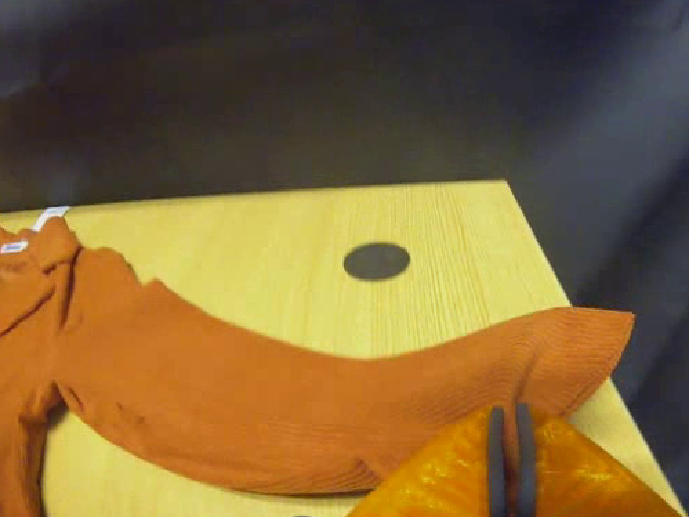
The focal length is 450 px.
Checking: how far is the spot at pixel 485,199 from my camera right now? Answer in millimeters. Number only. 440
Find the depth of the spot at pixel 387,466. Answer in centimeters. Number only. 19.4
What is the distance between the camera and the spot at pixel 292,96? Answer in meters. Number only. 0.408
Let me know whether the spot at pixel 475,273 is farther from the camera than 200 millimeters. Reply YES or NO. YES
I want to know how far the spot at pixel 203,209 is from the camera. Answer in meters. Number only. 0.492
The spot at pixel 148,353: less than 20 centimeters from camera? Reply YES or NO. NO
